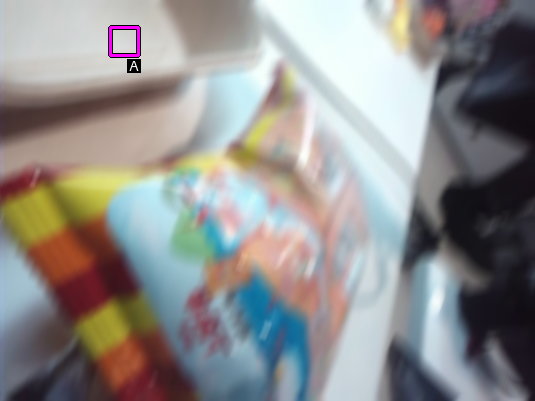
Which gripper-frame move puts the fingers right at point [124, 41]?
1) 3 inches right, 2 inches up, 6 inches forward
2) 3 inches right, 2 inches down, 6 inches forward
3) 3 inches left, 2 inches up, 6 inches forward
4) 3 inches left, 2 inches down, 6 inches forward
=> 3
